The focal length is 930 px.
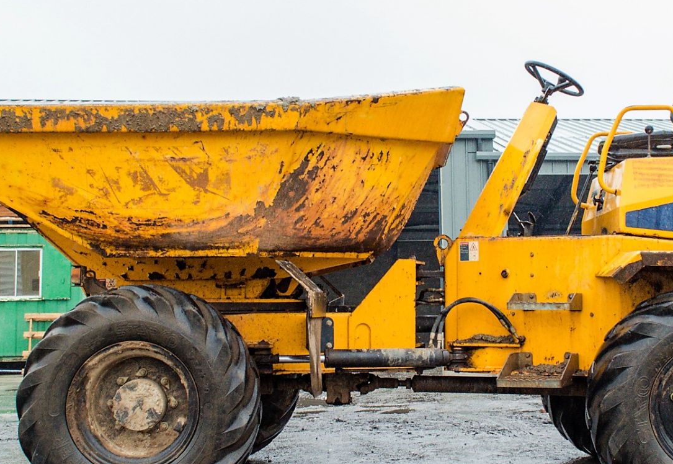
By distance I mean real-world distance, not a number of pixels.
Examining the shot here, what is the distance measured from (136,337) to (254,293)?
3.01 ft

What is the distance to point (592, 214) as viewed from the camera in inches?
228

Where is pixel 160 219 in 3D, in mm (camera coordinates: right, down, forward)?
(-938, -67, 5046)

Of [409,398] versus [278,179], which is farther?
[409,398]

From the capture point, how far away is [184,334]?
489 centimetres

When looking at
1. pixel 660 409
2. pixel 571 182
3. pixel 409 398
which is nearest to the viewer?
pixel 660 409

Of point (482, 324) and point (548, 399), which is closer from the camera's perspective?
point (482, 324)

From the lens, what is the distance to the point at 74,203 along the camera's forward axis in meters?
5.03

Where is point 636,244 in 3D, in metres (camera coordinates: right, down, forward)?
(1.66, 0.07, 5.04)

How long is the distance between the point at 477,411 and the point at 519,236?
12.6 ft

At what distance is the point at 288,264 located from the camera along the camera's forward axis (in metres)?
5.34

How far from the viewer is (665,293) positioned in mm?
5015

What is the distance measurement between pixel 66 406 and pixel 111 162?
1275 millimetres

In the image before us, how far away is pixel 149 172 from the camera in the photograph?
4.93 metres

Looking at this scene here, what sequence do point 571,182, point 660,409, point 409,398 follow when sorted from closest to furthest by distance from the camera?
1. point 660,409
2. point 571,182
3. point 409,398

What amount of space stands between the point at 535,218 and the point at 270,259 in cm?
199

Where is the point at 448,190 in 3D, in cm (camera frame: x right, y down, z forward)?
(208, -78, 1713)

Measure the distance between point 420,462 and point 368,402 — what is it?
376 cm

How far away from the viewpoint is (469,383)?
17.6ft

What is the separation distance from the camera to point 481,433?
25.4 feet

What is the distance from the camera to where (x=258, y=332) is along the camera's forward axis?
553cm

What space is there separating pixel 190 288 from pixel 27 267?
424 inches
